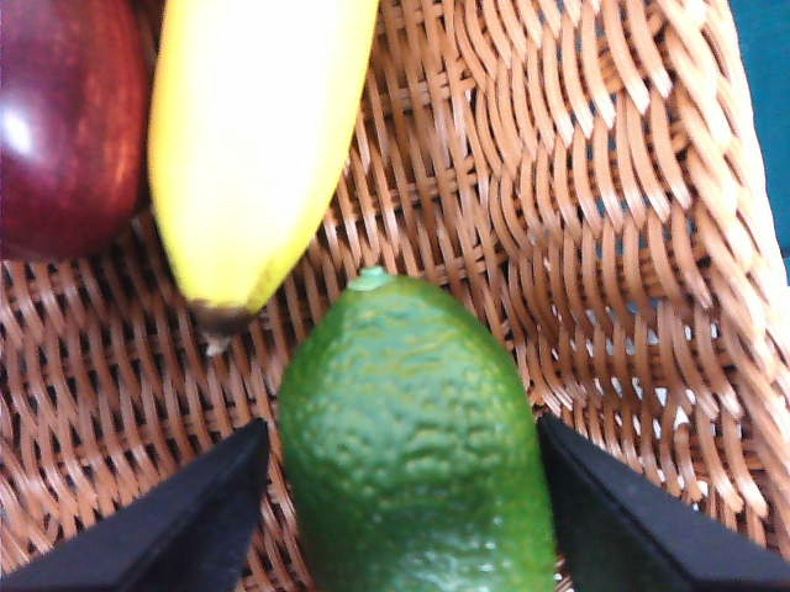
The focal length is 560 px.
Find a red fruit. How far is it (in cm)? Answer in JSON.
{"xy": [62, 125], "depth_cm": 9.9}
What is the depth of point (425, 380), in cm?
10.6
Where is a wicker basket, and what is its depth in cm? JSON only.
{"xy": [616, 185], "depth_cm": 12.0}
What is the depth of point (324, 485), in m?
0.104
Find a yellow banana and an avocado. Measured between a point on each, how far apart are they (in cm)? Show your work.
Yellow banana: at (246, 137), depth ≈ 10.5 cm
Avocado: at (415, 456), depth ≈ 10.2 cm
Offset across the image ≈ 6.7 cm
Depth offset = 10.5 - 10.2 = 0.3 cm
Straight-line distance = √(offset across the image² + depth offset²) = √(6.7² + 0.3²) = 6.7 cm
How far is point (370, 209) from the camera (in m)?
0.152
